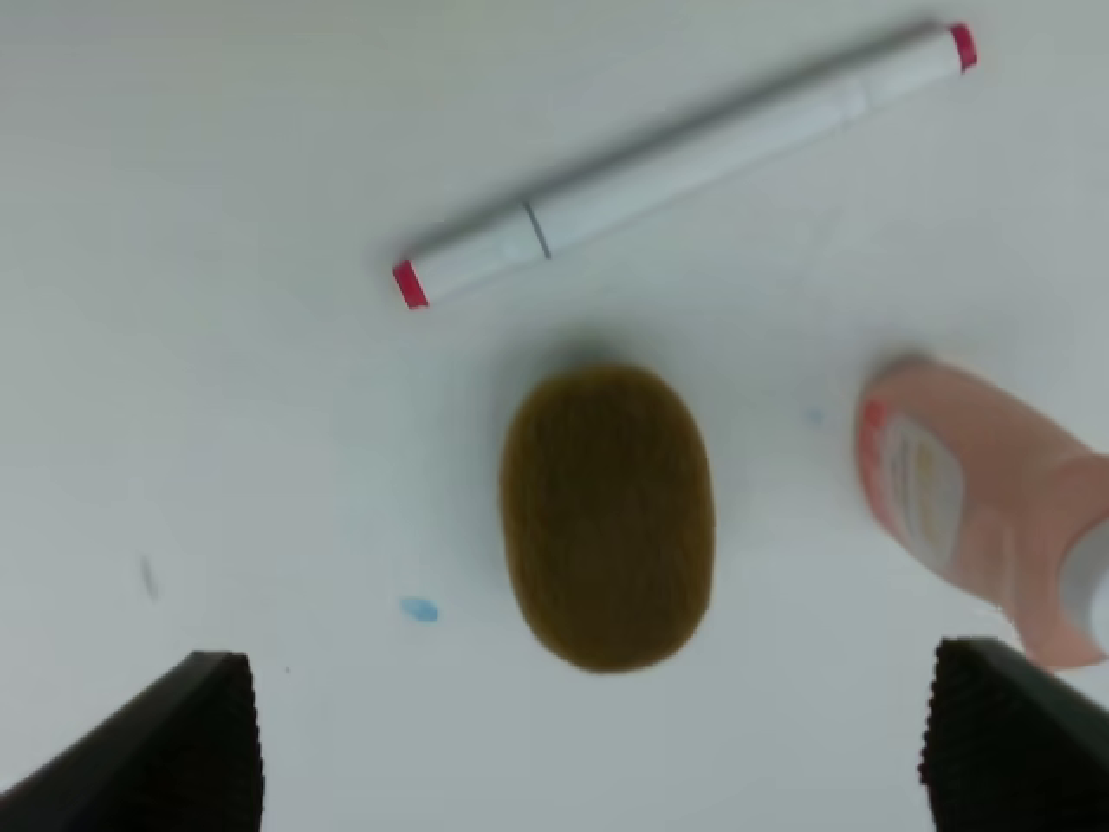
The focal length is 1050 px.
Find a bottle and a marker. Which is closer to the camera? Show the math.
Bottle: at (979, 520), depth ≈ 23.0 cm
Marker: at (676, 160), depth ≈ 25.5 cm
Comparison: 23.0 < 25.5
Closer to the camera: bottle
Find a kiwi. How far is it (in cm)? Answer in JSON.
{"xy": [607, 515], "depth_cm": 24.8}
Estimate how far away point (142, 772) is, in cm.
9.3
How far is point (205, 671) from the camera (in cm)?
11.1
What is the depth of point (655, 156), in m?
0.26
